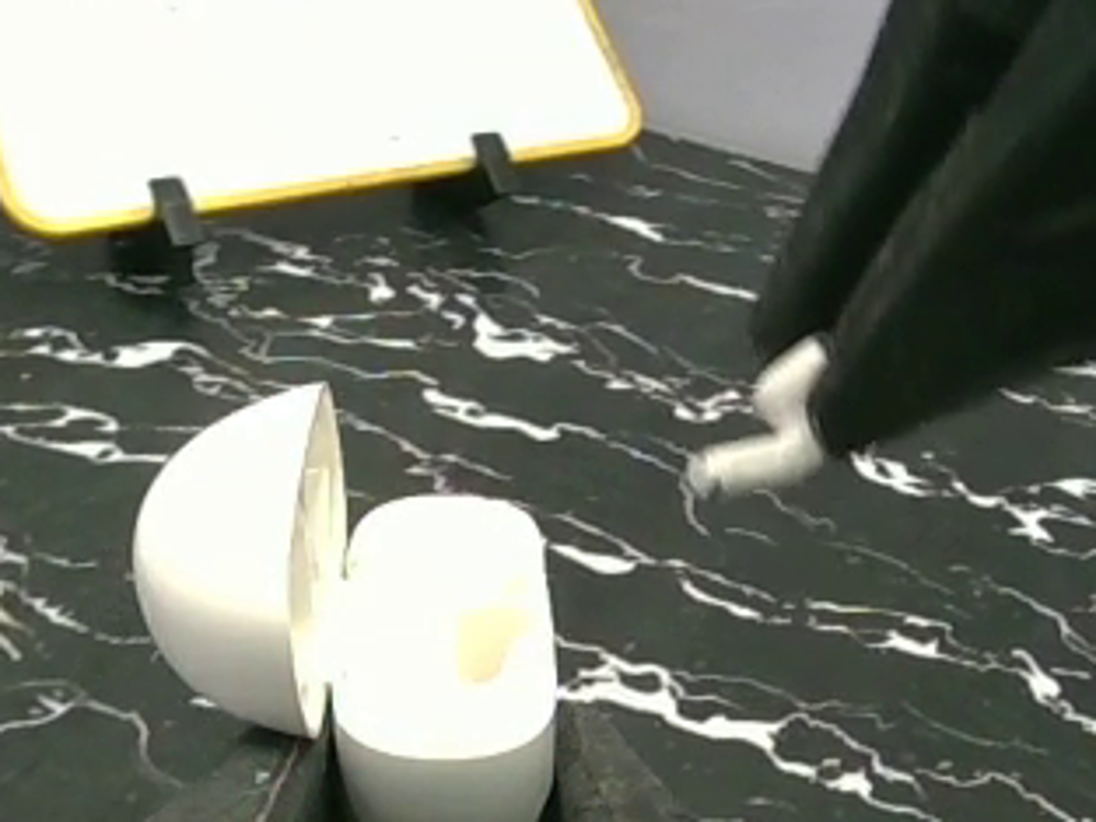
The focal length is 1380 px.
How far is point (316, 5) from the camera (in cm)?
59.5
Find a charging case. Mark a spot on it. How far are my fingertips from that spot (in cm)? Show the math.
Where the fingertips would meet: pixel (444, 736), depth ≈ 14.9 cm
Charging case: pixel (404, 631), depth ≈ 12.9 cm
Forward = object depth - fingertip depth = 12.9 - 14.9 = -2.0 cm
Right of the fingertips ≈ -0.4 cm
Down from the fingertips ≈ -1.2 cm
Total distance = √(forward² + right² + down²) = √((-2.0)² + (-0.4)² + (-1.2)²) = 2.4 cm
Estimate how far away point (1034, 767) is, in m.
0.39
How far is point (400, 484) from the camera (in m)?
0.46
